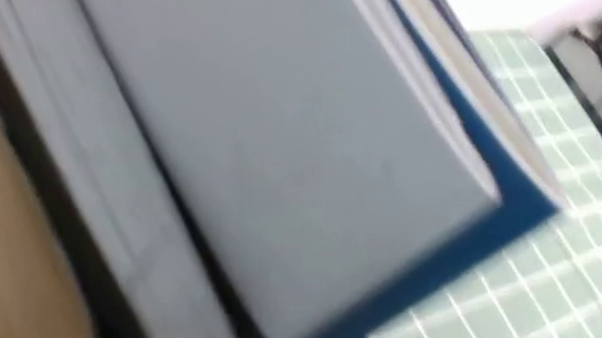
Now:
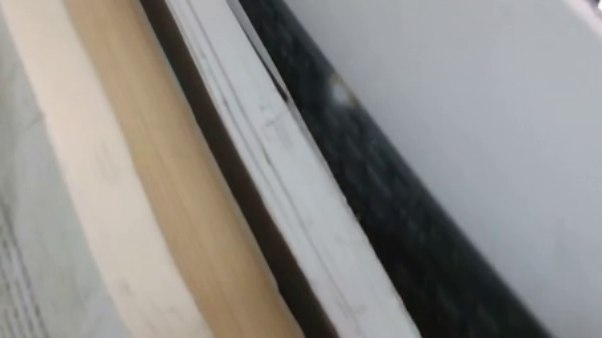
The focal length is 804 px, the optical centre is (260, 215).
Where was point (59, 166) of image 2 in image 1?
out of view
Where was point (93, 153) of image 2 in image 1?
out of view
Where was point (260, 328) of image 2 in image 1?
out of view
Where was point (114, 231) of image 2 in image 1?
out of view
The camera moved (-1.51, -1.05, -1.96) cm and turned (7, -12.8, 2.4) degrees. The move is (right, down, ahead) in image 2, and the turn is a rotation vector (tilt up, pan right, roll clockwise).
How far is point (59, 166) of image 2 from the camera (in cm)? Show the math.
Same point in image 1: out of view, so can't triangulate
Estimated depth ≈ 14.4 cm
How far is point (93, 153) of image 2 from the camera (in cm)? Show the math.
Same point in image 1: out of view, so can't triangulate
Estimated depth ≈ 14.7 cm
